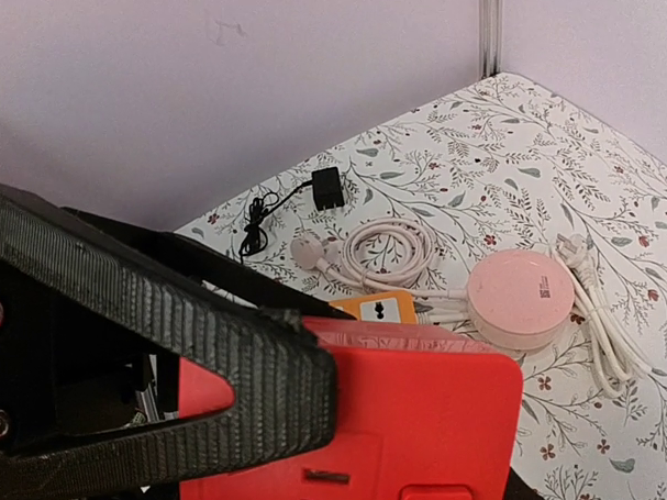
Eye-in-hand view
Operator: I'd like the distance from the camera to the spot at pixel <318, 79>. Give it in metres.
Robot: It's about 0.515 metres away.
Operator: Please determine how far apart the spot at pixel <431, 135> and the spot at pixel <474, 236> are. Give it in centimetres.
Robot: The distance is about 19.4 centimetres.
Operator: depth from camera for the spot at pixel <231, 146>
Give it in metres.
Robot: 0.521 metres.
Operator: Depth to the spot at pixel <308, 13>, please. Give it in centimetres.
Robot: About 43.8 centimetres from the camera.
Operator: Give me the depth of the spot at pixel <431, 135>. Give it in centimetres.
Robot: Roughly 51.5 centimetres.
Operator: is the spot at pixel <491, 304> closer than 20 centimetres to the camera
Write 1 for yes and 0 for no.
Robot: 0
